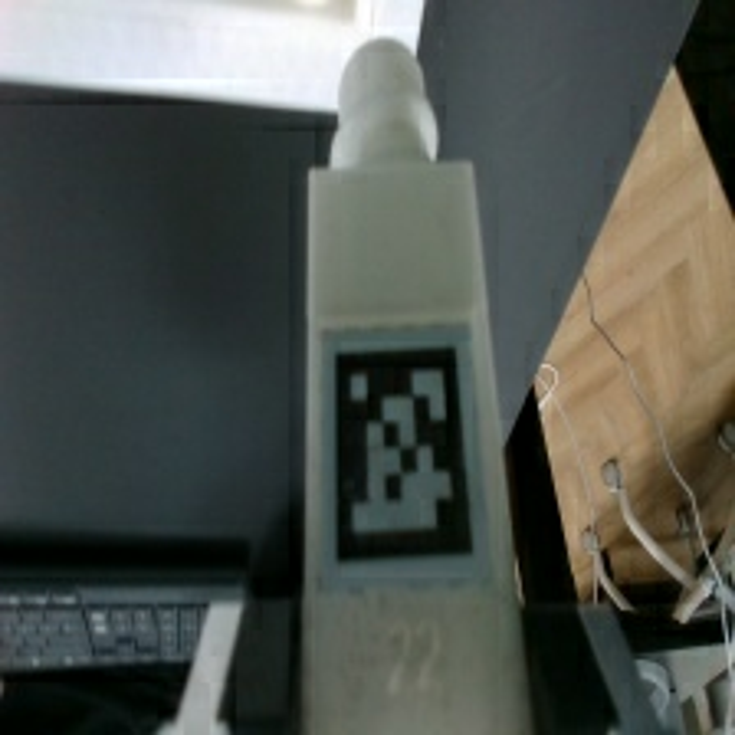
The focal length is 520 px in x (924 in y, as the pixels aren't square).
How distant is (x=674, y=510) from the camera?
7.060 feet

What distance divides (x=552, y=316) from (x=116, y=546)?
0.370 meters

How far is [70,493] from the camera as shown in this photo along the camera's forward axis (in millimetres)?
396

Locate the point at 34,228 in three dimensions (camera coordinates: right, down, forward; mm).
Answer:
(-177, -39, 272)

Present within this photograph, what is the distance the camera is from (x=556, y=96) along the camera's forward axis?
27.3 cm

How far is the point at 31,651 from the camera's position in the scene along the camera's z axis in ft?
1.518

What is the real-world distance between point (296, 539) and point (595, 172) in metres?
0.306

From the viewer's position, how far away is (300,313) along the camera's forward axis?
32.9cm

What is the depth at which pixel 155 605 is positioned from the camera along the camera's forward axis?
1.490 ft

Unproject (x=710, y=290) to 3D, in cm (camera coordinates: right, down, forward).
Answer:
(99.8, -11.9, 153.7)

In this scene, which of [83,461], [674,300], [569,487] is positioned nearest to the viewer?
[83,461]

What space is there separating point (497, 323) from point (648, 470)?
1.901 metres

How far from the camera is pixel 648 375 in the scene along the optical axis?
169.6 cm

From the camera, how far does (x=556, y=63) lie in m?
0.263

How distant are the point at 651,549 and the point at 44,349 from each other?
1986 millimetres

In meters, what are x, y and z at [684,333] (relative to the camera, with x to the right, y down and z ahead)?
(0.967, -0.050, 1.616)

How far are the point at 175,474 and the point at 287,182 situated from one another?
0.192 meters

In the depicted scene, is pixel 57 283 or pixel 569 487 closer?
pixel 57 283

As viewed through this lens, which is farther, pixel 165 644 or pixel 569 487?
pixel 569 487

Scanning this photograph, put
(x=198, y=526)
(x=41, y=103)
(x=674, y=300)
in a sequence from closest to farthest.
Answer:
(x=41, y=103) < (x=198, y=526) < (x=674, y=300)

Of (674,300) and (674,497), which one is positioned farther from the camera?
(674,497)

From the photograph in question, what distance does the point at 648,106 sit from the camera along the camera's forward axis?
284 mm

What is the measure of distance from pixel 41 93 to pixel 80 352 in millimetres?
113
